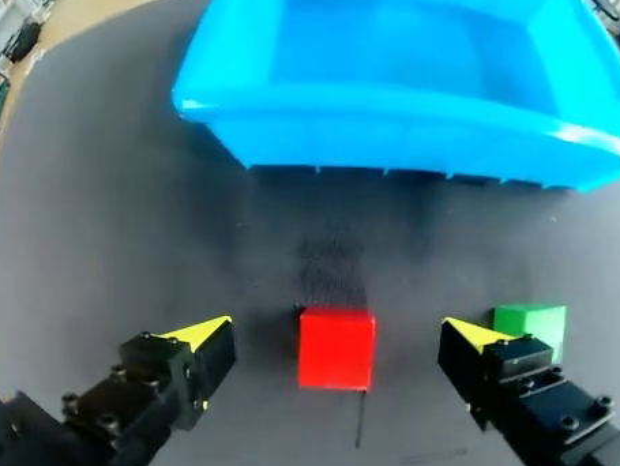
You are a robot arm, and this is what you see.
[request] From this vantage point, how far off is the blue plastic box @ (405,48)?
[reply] about 15 centimetres
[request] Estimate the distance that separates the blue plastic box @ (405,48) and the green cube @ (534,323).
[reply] about 17 centimetres
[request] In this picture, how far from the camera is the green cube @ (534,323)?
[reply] about 9 centimetres
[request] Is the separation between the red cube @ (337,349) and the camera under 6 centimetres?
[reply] no
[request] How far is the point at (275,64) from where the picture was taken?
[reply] about 15 centimetres
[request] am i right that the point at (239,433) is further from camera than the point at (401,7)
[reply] no
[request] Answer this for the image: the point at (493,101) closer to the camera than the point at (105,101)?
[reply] yes
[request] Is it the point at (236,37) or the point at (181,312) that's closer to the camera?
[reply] the point at (236,37)
